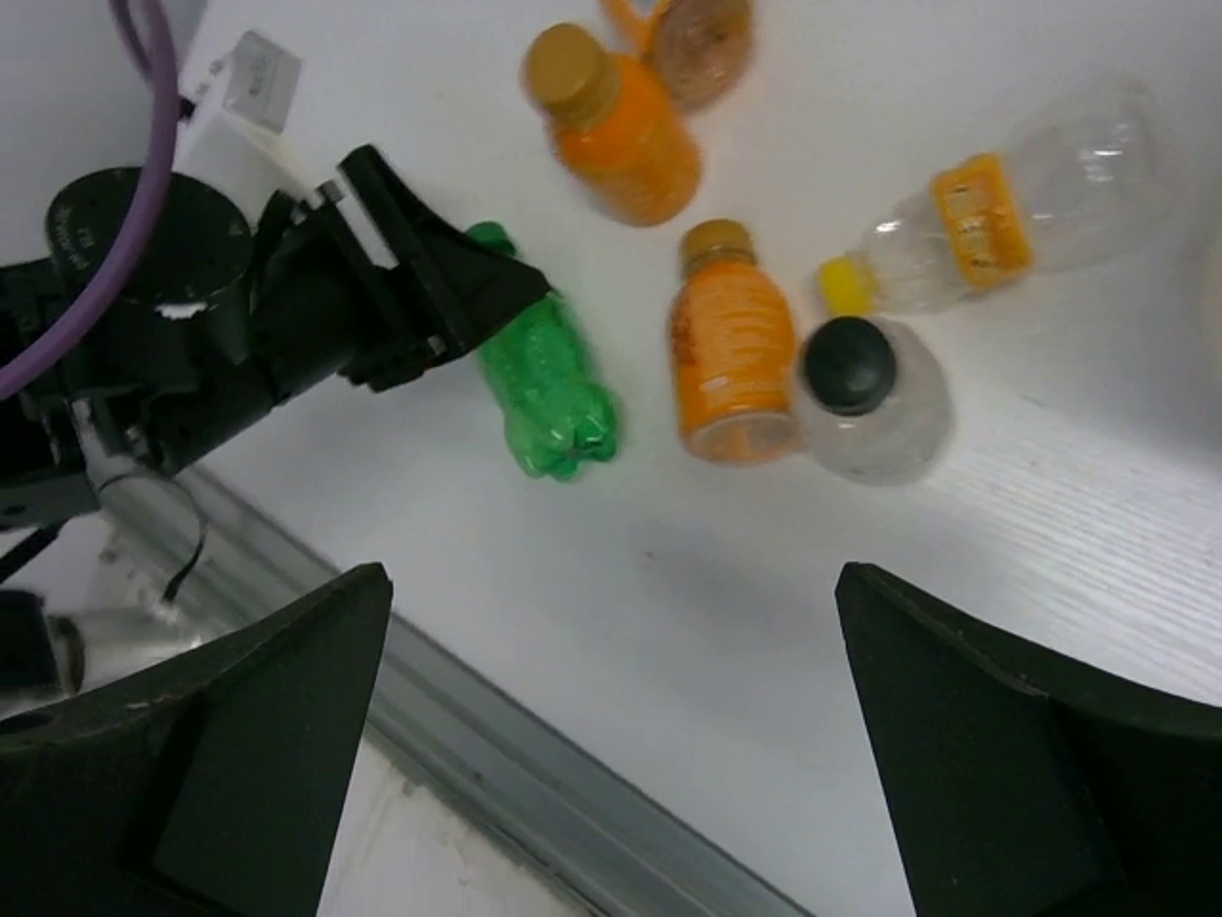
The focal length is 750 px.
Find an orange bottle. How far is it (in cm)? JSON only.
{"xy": [621, 138], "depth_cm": 36.3}
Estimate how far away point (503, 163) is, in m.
0.48
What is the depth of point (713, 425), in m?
0.35
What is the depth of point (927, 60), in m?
0.38
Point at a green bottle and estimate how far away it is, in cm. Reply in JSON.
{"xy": [562, 425], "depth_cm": 40.8}
